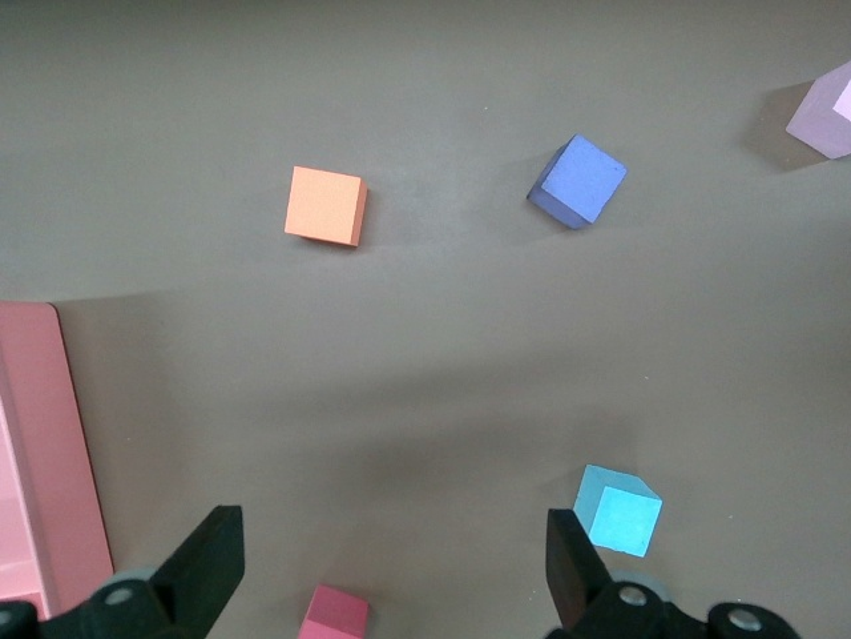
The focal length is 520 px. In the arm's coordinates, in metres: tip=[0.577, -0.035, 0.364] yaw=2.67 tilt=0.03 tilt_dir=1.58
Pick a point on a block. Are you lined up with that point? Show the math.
Block: at (583, 176)
Spot straight below the gripper: (414, 343)
Error right in the picture ≈ 0.155 m
Error up in the picture ≈ 0.156 m
Picture right, in the arm's axes = (cos(yaw), sin(yaw)) = (cos(2.67), sin(2.67)) = (-0.891, 0.454)
Picture up, in the arm's axes = (-sin(yaw), cos(yaw)) = (-0.454, -0.891)
Move = error right · picture right + error up · picture up = 0.155 · (-0.891, 0.454) + 0.156 · (-0.454, -0.891) = (-0.209, -0.069) m
Goal = tip + move = (0.577, -0.035) + (-0.209, -0.069) = (0.368, -0.104) m
Distance to move = √((-0.209)² + (-0.069)²) = 0.220 m
Lined up (within 0.02 m)? 0.220 ≥ 0.02, so no
